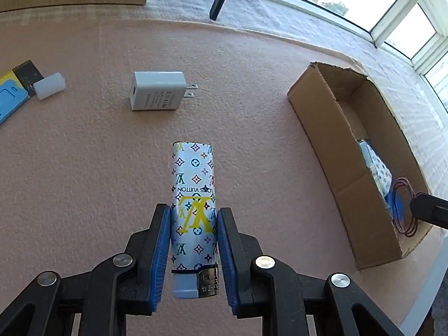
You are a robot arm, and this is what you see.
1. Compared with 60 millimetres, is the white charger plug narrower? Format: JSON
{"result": true}
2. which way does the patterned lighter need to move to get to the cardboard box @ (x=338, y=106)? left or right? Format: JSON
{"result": "right"}
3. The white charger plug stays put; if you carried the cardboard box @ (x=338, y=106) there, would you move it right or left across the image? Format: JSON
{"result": "left"}
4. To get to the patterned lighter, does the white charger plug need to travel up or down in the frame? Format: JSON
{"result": "down"}
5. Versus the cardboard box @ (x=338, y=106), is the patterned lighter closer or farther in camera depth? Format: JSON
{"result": "closer"}
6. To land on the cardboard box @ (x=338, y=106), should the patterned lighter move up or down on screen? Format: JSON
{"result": "up"}
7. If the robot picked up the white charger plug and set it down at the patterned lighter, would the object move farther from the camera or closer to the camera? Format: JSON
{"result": "closer"}
